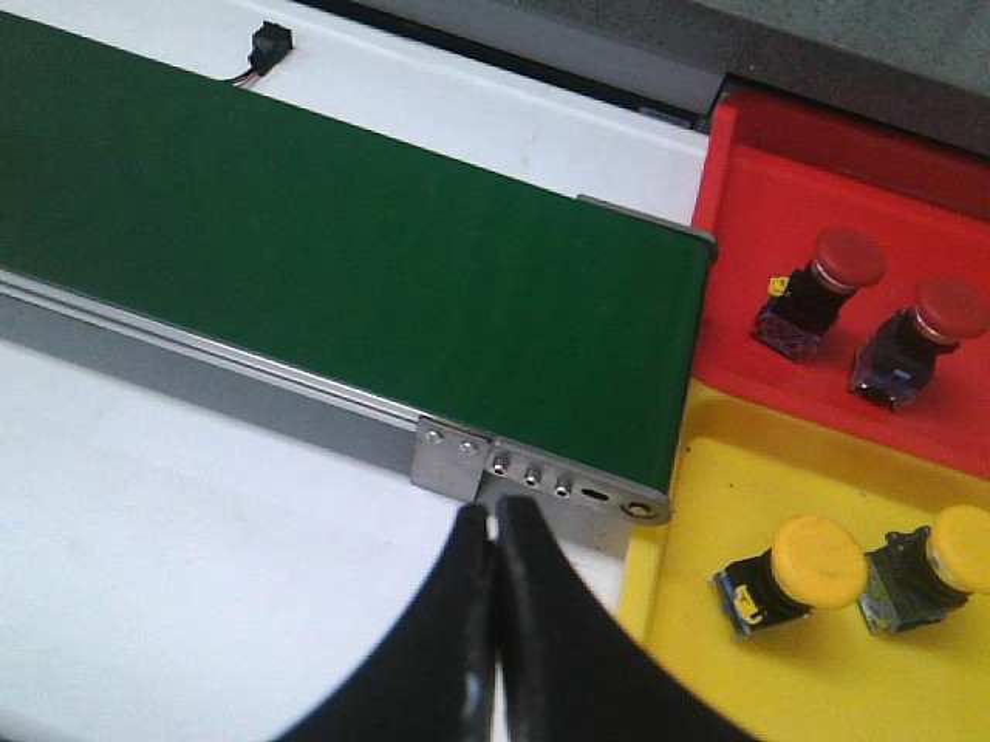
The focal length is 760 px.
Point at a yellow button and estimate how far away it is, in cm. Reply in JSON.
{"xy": [820, 568], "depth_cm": 29.7}
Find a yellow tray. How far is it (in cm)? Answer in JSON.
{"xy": [809, 679], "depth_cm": 34.8}
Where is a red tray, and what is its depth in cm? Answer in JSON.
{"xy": [795, 170], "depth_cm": 53.6}
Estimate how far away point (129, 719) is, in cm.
30.9
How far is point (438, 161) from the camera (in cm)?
40.3
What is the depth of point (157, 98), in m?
0.40
